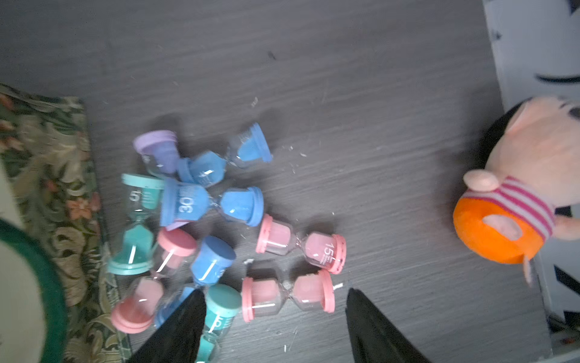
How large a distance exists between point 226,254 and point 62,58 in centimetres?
31.1

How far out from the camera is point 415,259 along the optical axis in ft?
0.876

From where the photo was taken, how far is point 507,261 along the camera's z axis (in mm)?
223

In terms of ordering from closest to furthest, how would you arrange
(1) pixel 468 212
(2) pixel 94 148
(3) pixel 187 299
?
(3) pixel 187 299 → (1) pixel 468 212 → (2) pixel 94 148

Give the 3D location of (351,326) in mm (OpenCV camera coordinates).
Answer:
(30, 59, 89)

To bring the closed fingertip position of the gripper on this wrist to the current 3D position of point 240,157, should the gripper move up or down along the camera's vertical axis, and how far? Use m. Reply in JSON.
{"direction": "up", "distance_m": 0.079}

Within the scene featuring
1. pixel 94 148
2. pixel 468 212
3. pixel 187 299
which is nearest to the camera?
pixel 187 299

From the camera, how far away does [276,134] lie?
0.864 ft

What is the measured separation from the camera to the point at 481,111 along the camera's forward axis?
27.2 centimetres

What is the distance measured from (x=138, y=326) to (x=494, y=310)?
17.42 inches

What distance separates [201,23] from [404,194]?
1.105ft

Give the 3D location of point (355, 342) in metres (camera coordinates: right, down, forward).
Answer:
(0.030, 0.063, 0.085)

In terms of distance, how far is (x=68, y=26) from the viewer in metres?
0.257

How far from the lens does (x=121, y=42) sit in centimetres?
25.9

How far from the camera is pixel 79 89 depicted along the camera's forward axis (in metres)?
0.257

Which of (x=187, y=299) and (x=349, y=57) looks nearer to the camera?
(x=187, y=299)

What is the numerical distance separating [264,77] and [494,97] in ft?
1.015

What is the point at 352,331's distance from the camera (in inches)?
3.47

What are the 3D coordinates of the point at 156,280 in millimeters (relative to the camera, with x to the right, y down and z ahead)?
(-154, 112, 248)

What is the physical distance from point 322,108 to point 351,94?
4.2cm

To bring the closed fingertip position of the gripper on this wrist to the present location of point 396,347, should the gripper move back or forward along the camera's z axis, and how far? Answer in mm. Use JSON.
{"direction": "back", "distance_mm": 34}

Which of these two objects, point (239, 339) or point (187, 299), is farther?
point (239, 339)

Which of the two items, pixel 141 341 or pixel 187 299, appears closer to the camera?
pixel 187 299

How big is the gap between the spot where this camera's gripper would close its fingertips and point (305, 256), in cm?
16.3

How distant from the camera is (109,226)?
25.7 centimetres

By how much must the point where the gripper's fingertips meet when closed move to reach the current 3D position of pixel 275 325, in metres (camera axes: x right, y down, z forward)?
(-0.010, 0.122, 0.167)

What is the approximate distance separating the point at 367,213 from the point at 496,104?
0.223 metres
